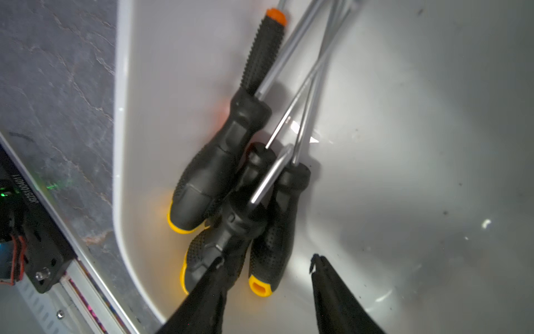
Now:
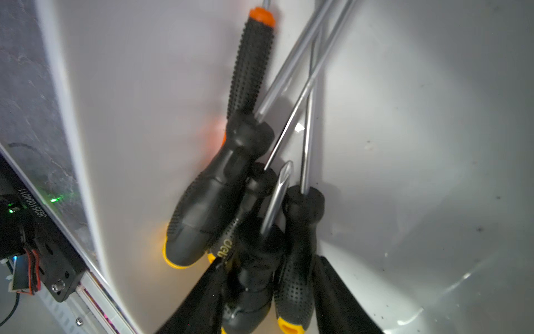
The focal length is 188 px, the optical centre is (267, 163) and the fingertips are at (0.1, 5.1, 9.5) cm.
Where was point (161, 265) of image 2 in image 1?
[163, 229]
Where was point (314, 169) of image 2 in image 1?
[305, 147]
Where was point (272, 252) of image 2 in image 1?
[256, 221]
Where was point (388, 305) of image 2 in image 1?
[366, 285]
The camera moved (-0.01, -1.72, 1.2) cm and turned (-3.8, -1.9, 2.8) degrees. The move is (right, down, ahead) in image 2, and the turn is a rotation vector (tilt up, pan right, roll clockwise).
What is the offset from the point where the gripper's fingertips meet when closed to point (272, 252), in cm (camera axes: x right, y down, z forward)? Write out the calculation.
Same point in image 1: (256, 221)
Lens distortion: small
Corrected for the turn = (256, 221) rotated by (3.8, 1.9, -2.8) degrees = (265, 208)
Disparity in y = 208 − 252 = -44 px
Pixels from centre = 208 − 163 = 45 px
Depth = (focal length × move down − pixels from centre × move ahead) / disparity = (188 × (-1.72) − 45 × 1.2) / (-44) = (-323.36 − 54) / (-44) = -377.36 / (-44) = 8.6 cm
Right of the camera ≈ 0.2 cm
Down from the camera ≈ 3.8 cm
From the fingertips = (right, down, depth) − fingertips = (0.2, 3.8, 8.6) − (0.1, 5.1, 9.5) = (0.1, -1.3, -0.9) cm
Between the fingers? maybe
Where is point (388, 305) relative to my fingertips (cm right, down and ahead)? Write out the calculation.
Same point in image 1: (366, 285)
Lens distortion: small
Corrected for the turn = (366, 285) rotated by (3.8, 1.9, -2.8) degrees = (376, 265)
Disparity in y = 265 − 305 = -40 px
Pixels from centre = 265 − 163 = 102 px
Depth = (focal length × move down − pixels from centre × move ahead) / disparity = (188 × (-1.72) − 102 × 1.2) / (-40) = (-323.36 − 122.4) / (-40) = -445.76 / (-40) = 11.1 cm
Right of the camera ≈ 7.2 cm
Down from the camera ≈ 7.9 cm
From the fingertips = (right, down, depth) − fingertips = (7.2, 7.9, 11.1) − (0.1, 5.1, 9.5) = (7.1, 2.8, 1.6) cm
Between the fingers? no
